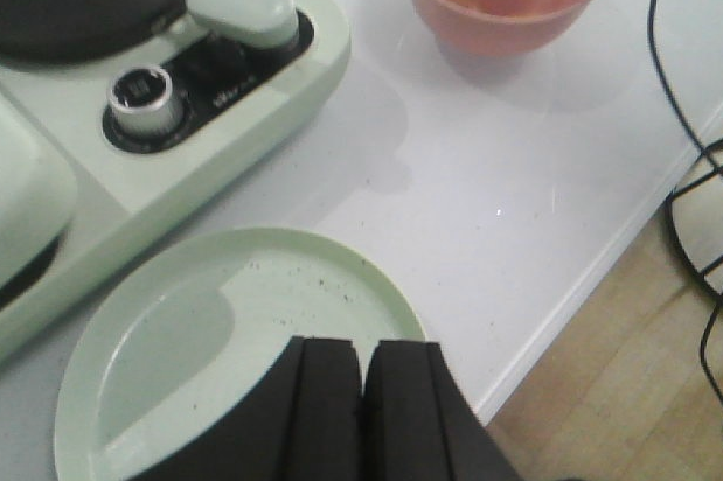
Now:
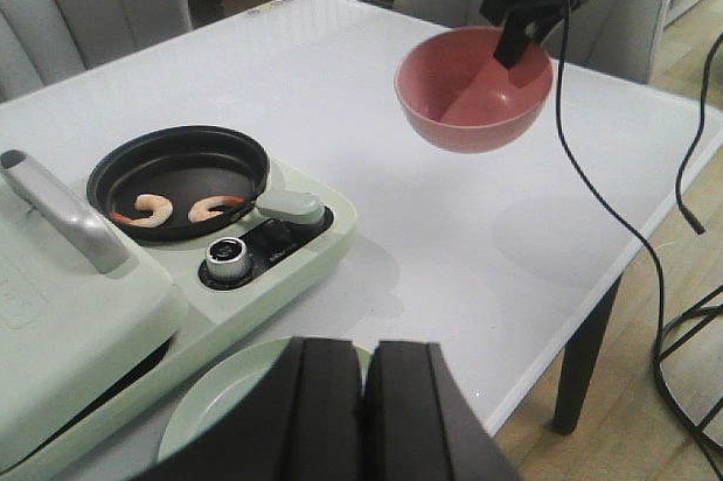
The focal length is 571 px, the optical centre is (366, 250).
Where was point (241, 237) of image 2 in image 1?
[166, 65]
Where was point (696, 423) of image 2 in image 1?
[699, 268]
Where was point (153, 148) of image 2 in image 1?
out of view
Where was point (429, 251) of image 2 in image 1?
[452, 92]
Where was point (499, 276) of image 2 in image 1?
[550, 135]
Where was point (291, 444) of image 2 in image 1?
on the gripper
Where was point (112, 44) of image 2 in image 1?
out of view
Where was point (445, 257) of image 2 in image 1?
[475, 102]
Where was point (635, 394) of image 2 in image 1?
[641, 235]
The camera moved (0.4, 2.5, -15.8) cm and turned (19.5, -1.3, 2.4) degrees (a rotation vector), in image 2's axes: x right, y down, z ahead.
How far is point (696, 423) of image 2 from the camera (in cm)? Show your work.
In image 1: (699, 268)
Lens distortion: small
Corrected for the turn = (699, 268) rotated by (-19.5, 1.3, -2.4) degrees = (745, 458)
Parallax in x = 745 − 696 = 49 px
Pixels from centre = 745 − 366 = 379 px
Depth = (focal length × move right − pixels from centre × move ahead) ÷ parallax = (571 × 0.4 − 379 × (-15.8)) ÷ 49 = (228.4 − (-5988.2)) ÷ 49 = 6216.6 ÷ 49 = 126.9 cm
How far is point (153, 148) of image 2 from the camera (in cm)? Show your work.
In image 1: out of view, so can't triangulate
Depth by eye ≈ 59.4 cm
